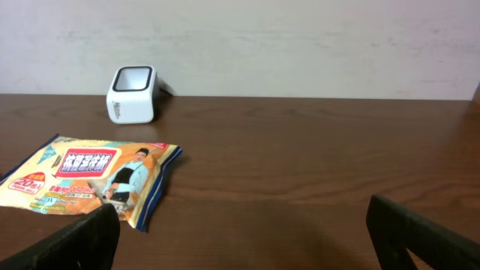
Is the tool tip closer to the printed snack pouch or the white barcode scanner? the printed snack pouch
